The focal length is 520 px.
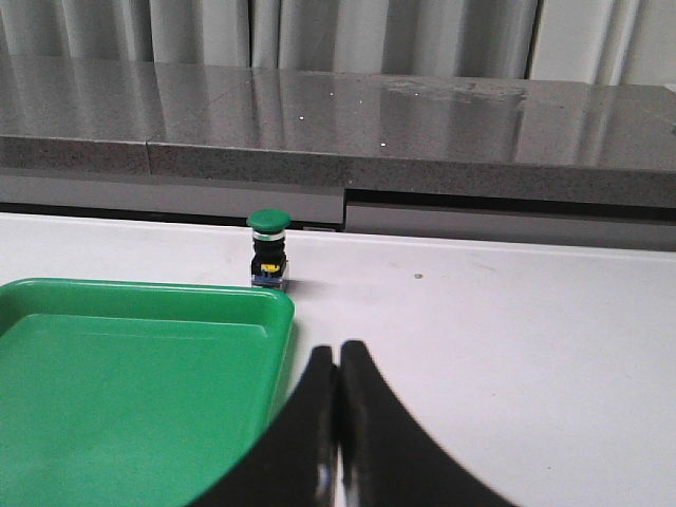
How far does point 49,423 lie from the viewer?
1.141 ft

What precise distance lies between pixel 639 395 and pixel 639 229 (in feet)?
0.91

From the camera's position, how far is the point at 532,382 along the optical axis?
395 millimetres

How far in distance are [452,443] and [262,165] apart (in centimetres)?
37.1

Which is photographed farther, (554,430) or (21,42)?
(21,42)

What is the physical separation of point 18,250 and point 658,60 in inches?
46.79

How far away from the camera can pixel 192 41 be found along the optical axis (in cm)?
110.8

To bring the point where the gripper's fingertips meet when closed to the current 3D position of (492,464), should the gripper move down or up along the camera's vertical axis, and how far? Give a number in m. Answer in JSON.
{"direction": "down", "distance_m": 0.107}

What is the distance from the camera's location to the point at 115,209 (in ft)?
2.10

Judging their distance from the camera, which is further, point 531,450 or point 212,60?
point 212,60

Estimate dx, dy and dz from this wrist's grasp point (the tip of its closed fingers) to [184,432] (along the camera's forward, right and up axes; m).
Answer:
(0.226, -0.105, -0.094)

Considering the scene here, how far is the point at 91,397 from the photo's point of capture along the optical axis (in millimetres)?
370

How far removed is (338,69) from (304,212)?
2.031 ft

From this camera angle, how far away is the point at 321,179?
59.2cm

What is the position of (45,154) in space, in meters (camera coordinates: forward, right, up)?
(0.606, -0.344, 0.102)

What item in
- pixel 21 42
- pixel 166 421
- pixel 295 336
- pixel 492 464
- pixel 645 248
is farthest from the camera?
pixel 21 42

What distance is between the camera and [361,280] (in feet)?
1.72

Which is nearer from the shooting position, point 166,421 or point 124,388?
point 166,421

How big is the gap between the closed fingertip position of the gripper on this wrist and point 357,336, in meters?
0.33

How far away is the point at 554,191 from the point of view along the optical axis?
57.6 centimetres

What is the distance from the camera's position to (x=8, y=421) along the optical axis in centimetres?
34.8

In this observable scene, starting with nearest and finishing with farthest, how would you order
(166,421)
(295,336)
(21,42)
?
(166,421) → (295,336) → (21,42)

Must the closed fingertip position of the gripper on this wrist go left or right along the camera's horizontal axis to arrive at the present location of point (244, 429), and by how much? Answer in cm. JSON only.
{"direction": "left", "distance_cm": 6.6}

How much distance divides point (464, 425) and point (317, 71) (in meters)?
0.90

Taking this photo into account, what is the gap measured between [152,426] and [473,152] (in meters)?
0.44

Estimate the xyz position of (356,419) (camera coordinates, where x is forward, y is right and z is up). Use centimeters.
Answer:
(8.3, 0.2, -2.8)

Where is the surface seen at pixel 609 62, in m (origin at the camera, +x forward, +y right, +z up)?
(1.073, 0.551, 0.369)
